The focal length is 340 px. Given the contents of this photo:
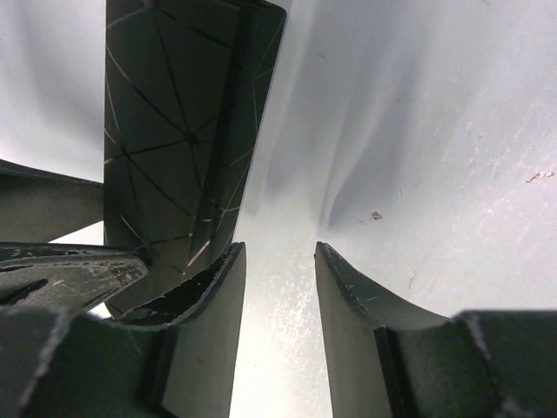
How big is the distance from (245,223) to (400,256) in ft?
0.241

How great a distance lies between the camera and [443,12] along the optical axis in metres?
0.105

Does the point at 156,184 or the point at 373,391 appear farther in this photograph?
the point at 156,184

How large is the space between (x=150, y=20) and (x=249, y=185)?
7.7cm

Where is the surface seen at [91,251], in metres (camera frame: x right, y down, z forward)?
(-0.070, 0.015, 0.124)

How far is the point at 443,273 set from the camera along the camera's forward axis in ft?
0.475

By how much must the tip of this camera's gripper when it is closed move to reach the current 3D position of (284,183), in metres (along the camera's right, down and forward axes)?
(0.002, -0.029, 0.001)

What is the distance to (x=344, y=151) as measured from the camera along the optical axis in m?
0.135

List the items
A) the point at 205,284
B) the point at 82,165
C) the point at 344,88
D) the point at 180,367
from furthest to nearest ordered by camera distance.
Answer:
the point at 82,165, the point at 344,88, the point at 205,284, the point at 180,367

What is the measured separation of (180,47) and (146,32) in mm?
11

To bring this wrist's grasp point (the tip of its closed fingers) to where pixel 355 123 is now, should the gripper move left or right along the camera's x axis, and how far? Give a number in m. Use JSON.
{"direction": "right", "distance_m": 0.029}

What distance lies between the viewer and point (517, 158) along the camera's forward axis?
116 mm

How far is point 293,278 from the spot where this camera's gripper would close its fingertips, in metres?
0.030

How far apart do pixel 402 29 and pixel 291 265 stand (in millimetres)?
111

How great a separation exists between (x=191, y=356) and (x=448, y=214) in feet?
0.364

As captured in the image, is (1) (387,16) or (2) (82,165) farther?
(2) (82,165)

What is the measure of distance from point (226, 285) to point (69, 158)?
0.472ft

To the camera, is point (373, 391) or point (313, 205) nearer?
point (373, 391)

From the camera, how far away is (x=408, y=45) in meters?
0.112

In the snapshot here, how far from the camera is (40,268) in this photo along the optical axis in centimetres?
11.1

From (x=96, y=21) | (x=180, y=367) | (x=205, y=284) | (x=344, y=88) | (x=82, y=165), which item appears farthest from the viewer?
(x=82, y=165)

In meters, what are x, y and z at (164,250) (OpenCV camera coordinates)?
(-0.049, 0.016, 0.142)

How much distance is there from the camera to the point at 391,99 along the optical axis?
4.77 inches

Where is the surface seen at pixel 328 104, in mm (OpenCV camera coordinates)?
(18, -41, 129)

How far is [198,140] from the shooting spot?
0.380ft

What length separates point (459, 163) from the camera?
123 millimetres

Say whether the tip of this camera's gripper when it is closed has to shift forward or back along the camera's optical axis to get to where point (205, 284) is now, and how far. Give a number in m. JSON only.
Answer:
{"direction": "back", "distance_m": 0.053}
